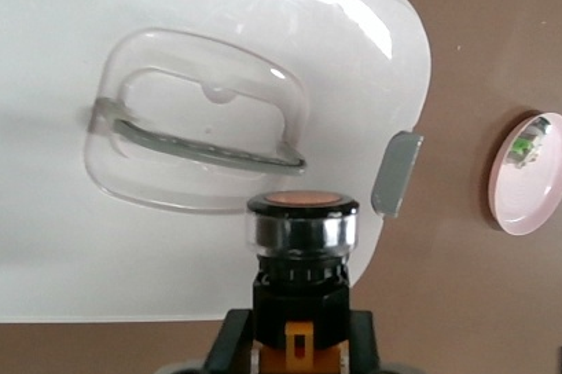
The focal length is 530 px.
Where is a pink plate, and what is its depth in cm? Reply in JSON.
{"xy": [535, 183], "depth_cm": 77.2}
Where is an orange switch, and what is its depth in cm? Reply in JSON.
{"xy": [300, 235], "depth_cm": 13.7}
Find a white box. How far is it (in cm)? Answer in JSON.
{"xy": [25, 98], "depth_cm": 23.8}
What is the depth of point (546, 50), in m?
0.716
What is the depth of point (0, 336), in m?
0.405
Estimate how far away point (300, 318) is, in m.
0.134
